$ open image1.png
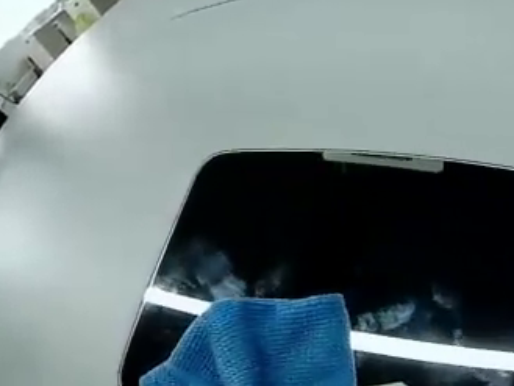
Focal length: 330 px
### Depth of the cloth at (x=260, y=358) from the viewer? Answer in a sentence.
It's about 98 mm away.

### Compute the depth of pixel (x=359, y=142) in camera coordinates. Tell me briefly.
About 186 mm.

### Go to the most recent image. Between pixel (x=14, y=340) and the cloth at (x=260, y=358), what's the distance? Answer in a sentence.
They're about 222 mm apart.

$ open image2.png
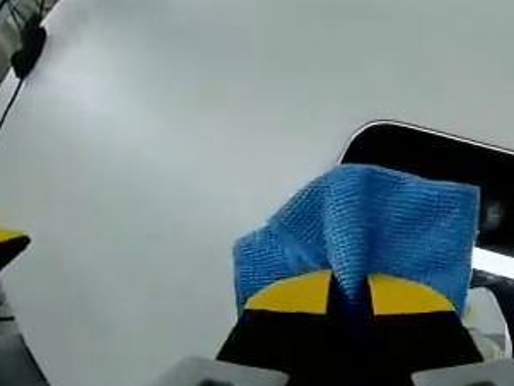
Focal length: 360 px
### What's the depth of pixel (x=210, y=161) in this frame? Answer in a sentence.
Pixel (x=210, y=161) sits about 200 mm away.

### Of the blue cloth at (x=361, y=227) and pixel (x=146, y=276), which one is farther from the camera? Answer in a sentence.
It's pixel (x=146, y=276).

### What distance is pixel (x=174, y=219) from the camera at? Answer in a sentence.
That's 198 mm.

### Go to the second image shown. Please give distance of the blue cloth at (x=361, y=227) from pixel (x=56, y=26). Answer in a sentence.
That's roughly 594 mm.

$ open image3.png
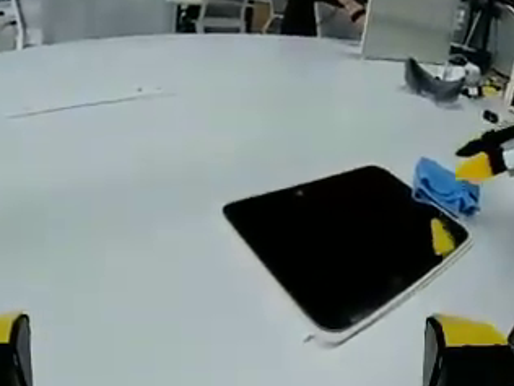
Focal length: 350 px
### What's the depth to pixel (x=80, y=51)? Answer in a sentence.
The camera is 926 mm from pixel (x=80, y=51).

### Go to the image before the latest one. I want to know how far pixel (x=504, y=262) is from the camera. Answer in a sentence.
The depth is 111 mm.

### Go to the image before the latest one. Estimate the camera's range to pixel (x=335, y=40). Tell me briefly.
Estimated at 188 mm.

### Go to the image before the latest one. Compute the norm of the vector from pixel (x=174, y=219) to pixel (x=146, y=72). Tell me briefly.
Around 135 mm, point to point.

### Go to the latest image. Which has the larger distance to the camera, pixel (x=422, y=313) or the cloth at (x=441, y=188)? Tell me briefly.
The cloth at (x=441, y=188), by depth.

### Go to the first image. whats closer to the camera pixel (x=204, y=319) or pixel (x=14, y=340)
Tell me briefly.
Going with pixel (x=204, y=319).

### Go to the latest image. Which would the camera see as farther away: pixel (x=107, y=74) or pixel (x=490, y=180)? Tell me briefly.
pixel (x=107, y=74)

